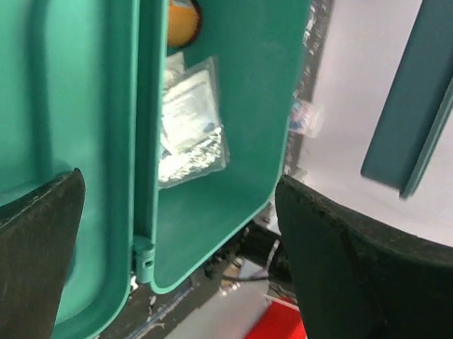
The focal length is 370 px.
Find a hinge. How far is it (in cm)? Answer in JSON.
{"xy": [144, 249], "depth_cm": 16.7}
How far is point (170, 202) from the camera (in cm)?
26.7
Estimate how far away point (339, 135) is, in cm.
77.0
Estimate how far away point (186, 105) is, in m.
0.254
